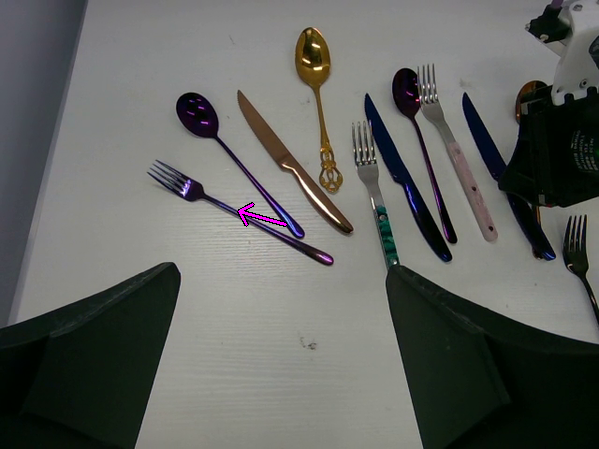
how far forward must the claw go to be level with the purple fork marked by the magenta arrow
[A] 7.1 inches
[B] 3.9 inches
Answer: A
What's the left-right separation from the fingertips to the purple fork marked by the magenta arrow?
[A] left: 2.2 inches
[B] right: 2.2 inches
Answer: A
